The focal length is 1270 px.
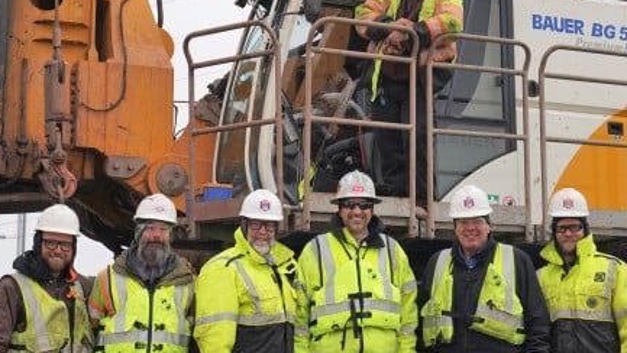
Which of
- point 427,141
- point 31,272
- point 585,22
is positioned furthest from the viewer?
point 585,22

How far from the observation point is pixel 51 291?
21.2ft

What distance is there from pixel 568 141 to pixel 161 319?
309 centimetres

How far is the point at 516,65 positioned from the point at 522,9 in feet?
1.39

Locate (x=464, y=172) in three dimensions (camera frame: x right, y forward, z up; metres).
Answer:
(1.00, 8.44, 0.02)

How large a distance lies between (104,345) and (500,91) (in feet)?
11.6

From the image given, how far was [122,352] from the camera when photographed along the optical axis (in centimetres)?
641

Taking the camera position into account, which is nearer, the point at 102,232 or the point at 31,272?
the point at 31,272

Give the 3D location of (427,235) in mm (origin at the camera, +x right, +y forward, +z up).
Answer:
(687, 7609, -352)

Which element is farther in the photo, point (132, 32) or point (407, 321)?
point (132, 32)

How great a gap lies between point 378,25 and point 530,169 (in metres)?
1.52

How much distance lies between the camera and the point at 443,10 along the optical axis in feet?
25.7

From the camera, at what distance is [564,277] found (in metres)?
6.99

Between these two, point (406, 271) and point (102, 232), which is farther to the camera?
point (102, 232)

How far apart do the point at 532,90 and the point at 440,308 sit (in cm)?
240

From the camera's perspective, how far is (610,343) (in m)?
6.81

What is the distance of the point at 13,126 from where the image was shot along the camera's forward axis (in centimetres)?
805

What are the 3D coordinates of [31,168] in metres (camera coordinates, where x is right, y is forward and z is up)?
(-1.78, 8.08, 0.05)

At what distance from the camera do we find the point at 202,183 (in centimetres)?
844

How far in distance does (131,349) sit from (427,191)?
7.18 feet

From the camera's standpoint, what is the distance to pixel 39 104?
8.03 m

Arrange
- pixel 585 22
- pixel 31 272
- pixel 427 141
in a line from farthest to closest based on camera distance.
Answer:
pixel 585 22, pixel 427 141, pixel 31 272

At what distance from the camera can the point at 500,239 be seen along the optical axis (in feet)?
26.8
